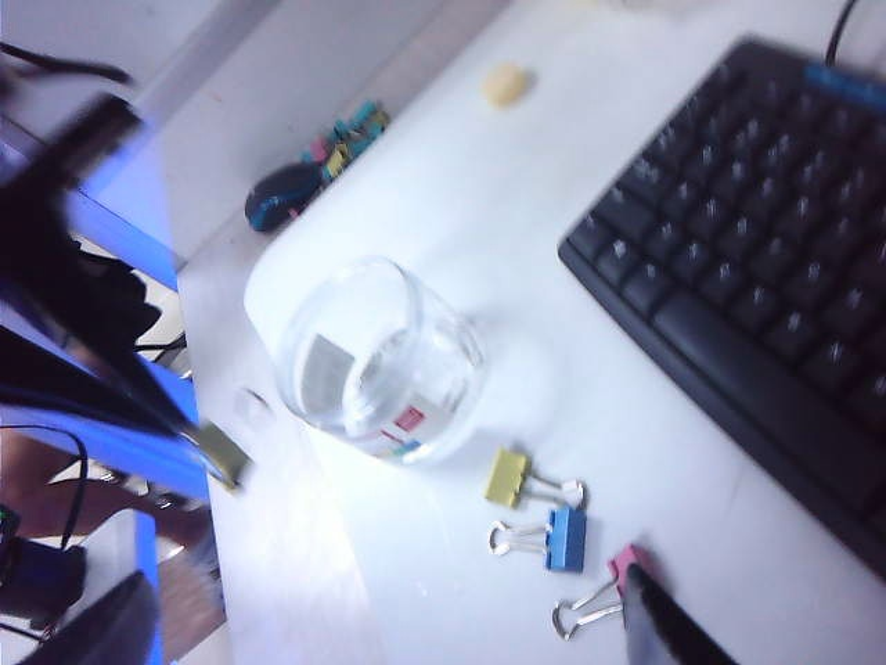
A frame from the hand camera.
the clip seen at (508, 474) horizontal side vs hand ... Right
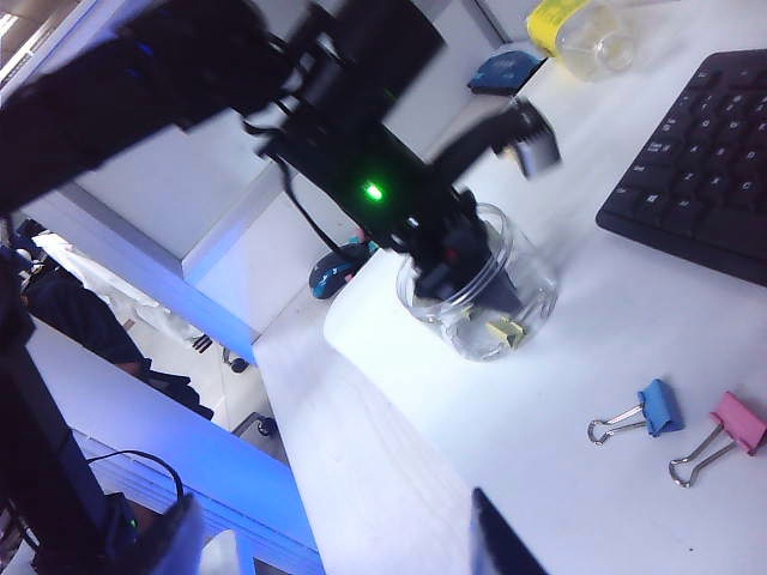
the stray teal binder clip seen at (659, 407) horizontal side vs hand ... Right
